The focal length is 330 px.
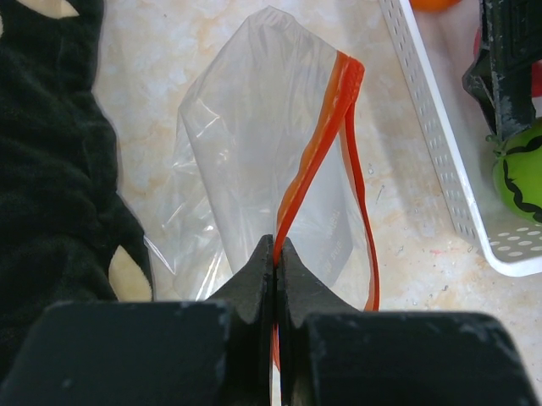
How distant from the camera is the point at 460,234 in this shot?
0.288 meters

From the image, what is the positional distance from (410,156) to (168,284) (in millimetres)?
282

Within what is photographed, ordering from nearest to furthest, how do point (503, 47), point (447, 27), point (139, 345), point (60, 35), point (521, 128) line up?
point (139, 345) < point (503, 47) < point (521, 128) < point (447, 27) < point (60, 35)

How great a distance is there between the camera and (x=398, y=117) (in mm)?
307

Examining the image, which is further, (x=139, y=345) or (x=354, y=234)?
(x=354, y=234)

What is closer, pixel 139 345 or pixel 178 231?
pixel 139 345

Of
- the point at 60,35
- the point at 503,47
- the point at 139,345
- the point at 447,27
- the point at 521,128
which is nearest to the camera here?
the point at 139,345

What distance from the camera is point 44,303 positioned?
28.4 centimetres

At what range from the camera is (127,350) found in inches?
1.23

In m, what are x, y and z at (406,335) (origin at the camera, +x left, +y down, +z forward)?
(-0.013, 0.013, 0.032)

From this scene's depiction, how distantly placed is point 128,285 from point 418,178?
1.017 feet

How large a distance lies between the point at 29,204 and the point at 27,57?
0.131 m

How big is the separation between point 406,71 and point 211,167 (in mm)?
210

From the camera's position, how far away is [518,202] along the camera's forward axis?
0.236 m

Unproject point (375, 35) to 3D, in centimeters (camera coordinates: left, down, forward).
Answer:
(-9.4, -15.7, 30.6)

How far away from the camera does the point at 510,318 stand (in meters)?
0.297

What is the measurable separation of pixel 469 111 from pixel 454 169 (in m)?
0.100

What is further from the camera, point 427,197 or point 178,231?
point 178,231

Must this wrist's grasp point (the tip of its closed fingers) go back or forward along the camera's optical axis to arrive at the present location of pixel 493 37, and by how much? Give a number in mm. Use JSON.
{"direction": "forward", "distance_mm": 28}

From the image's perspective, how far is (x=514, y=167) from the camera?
0.233 metres

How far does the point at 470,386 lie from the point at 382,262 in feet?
0.993

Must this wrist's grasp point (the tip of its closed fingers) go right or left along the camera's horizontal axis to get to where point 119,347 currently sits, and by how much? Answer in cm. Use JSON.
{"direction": "left", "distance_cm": 1.6}

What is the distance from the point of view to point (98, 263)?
33.0 cm

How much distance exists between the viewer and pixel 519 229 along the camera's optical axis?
0.888 feet

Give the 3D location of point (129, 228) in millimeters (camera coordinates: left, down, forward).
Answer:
(156, 27, 353)

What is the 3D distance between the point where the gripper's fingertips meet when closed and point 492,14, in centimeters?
16.3

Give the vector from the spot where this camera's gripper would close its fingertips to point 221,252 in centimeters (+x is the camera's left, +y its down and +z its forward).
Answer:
(5.8, 3.3, 20.3)
